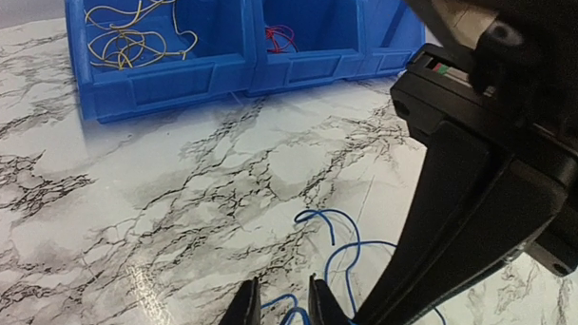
1. If the camera had to face the marble squarely, which way would it rotate, right or left?
(A) left
(B) right
A
2. Relative to the marble, is steering to the left a move toward or away from it?
(A) toward
(B) away from
A
